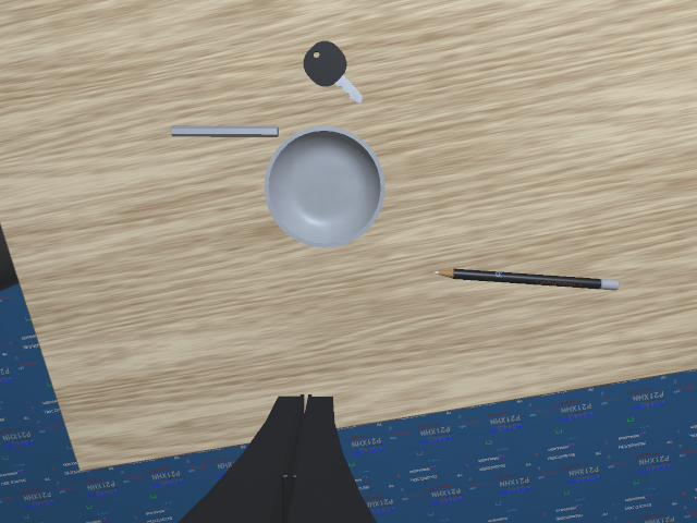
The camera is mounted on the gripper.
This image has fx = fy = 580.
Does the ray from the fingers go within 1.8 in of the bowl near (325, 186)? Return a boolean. True
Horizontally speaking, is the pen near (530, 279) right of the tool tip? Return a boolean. True
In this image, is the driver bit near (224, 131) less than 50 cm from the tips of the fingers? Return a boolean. True
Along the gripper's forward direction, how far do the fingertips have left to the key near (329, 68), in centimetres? 28.4
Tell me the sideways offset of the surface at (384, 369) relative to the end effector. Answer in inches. 1.3 to the right
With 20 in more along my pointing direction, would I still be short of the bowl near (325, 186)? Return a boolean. False
